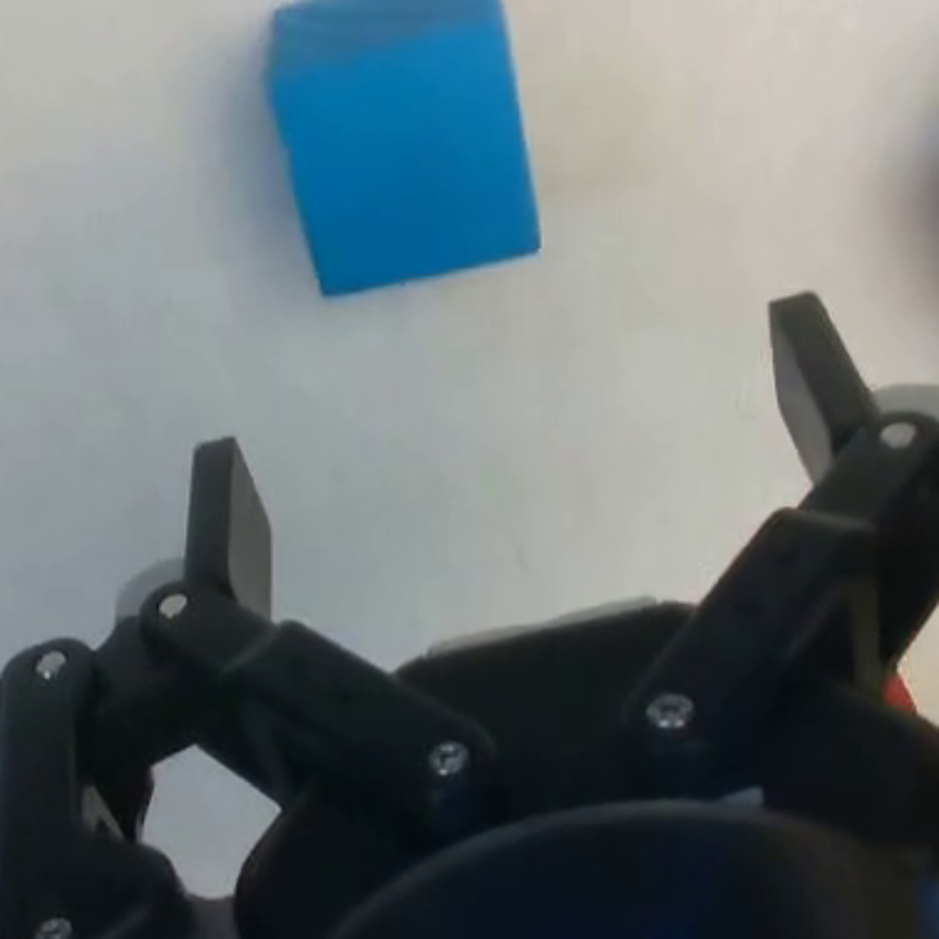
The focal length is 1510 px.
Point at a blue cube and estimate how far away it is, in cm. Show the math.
Pixel: (388, 83)
Endpoints: (288, 152), (517, 106)
Size in the image = √((517 - 288)² + (152 - 106)²) = 234 px
Physical size ≈ 4.6 cm
Depth = focal length · physical size / size in the image = 1510 · 4.6 / 234 = 29.7 cm
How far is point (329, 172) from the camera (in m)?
0.31
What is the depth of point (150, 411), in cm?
40.0
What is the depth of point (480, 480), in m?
0.41
